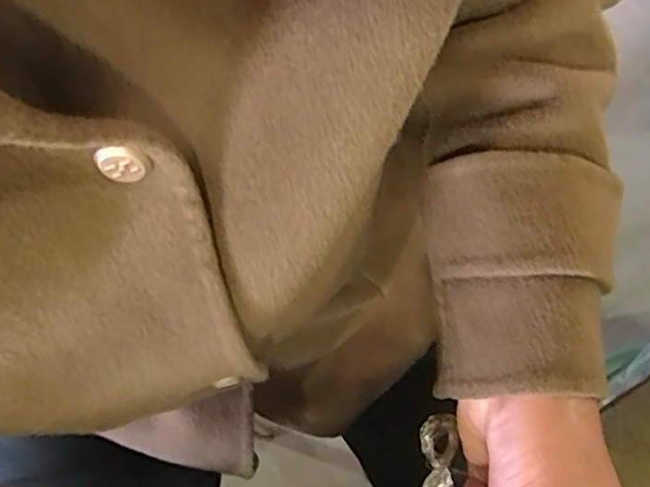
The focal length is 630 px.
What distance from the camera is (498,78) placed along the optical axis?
0.275 meters

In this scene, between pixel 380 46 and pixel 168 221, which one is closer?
pixel 380 46

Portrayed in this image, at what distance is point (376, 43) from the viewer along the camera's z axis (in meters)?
0.192

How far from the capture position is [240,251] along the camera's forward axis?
23.6 cm

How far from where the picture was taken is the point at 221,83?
217mm

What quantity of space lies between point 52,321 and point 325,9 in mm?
146

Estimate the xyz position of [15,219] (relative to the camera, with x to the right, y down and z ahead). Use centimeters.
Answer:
(-9.0, -0.5, 21.1)

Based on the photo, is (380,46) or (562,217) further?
(562,217)

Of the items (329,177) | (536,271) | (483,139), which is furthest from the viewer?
(483,139)

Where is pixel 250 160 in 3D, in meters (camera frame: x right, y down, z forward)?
(-0.023, -0.026, 0.224)

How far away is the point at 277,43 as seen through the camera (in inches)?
8.11

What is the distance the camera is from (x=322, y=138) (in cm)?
21.0

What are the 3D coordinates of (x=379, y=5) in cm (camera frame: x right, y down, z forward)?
(1.7, -6.5, 18.7)

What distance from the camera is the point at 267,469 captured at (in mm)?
988

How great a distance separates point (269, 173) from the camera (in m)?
0.222

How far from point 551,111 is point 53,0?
0.589 feet

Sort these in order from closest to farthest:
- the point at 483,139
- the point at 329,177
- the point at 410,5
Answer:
1. the point at 410,5
2. the point at 329,177
3. the point at 483,139

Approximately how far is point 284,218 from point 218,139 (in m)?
0.034

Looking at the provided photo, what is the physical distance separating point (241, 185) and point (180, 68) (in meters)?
0.040

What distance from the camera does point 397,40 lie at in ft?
0.628

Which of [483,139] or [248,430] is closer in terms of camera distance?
[483,139]

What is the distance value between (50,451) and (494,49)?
1.232ft
